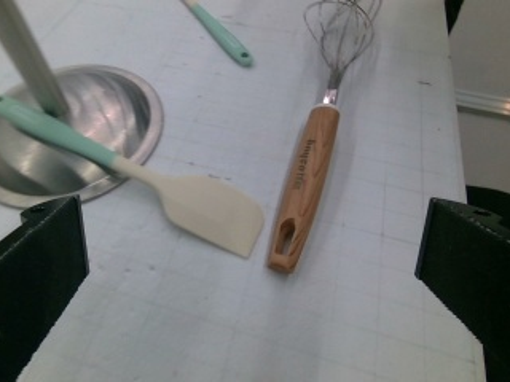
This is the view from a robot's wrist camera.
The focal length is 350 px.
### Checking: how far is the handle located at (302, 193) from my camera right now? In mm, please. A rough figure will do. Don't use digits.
two hundred seven millimetres

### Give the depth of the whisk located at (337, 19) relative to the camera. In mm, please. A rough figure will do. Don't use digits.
three hundred forty-four millimetres

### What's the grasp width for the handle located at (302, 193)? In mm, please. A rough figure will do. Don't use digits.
twenty-two millimetres

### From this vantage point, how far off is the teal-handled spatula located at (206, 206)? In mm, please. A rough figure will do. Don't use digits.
two hundred twenty millimetres

